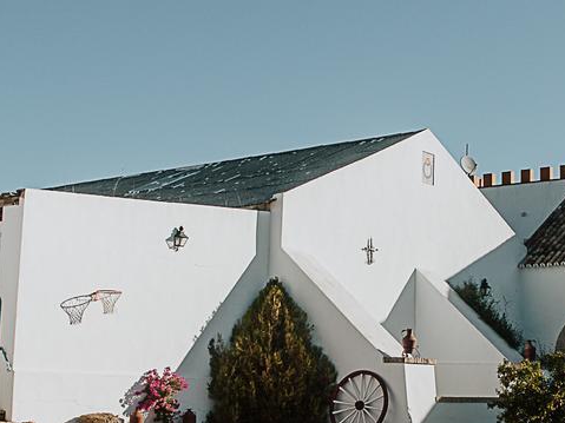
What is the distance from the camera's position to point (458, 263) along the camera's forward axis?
69.6 ft

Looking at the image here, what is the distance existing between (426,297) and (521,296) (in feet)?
11.3

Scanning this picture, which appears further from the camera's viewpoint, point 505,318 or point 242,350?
point 505,318

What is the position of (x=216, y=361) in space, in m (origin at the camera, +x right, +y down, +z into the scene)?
(-1.12, 2.60, 17.71)

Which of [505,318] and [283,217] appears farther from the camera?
[505,318]

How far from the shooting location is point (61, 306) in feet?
52.4

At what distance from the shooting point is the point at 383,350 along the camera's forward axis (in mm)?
16521

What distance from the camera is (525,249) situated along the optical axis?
23301mm

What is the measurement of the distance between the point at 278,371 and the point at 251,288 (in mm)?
1708

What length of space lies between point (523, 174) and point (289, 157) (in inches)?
269

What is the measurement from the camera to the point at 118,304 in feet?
54.5

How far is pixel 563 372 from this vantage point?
46.6 ft

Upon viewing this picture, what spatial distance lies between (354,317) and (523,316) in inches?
274

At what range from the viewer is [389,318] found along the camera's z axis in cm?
1984

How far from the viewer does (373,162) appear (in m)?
19.6

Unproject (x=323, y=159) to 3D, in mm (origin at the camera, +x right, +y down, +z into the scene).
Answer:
(882, -1076, 21040)

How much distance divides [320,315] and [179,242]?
2.71m

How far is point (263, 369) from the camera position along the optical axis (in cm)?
1735

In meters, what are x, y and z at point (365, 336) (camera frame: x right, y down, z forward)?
(1.39, 2.09, 16.74)

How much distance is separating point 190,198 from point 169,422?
5684 millimetres
